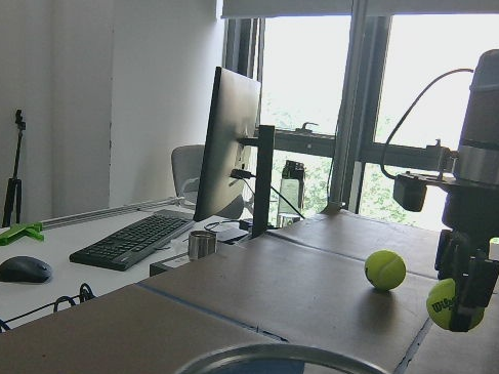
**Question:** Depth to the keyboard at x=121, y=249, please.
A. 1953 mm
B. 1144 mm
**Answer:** B

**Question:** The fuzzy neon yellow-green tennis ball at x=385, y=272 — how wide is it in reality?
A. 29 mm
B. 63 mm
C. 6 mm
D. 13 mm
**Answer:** B

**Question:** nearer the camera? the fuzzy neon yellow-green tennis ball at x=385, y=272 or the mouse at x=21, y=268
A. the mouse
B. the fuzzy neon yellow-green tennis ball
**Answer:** B

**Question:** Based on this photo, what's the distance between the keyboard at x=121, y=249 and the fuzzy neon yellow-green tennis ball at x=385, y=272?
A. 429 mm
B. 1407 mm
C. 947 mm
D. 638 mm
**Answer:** D

